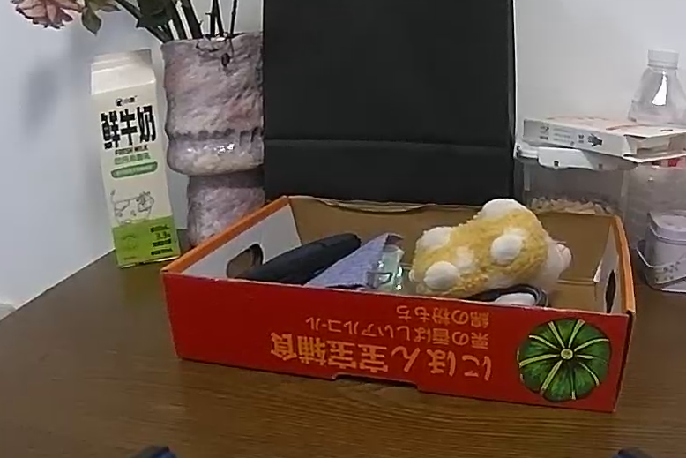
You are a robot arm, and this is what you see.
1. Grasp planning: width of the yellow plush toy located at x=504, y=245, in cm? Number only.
6.2
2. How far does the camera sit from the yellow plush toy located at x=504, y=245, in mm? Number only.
455
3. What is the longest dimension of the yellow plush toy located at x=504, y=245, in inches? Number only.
4.2
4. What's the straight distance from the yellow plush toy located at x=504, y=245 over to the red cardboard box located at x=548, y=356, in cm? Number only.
9.4
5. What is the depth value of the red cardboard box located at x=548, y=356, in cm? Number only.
39.9
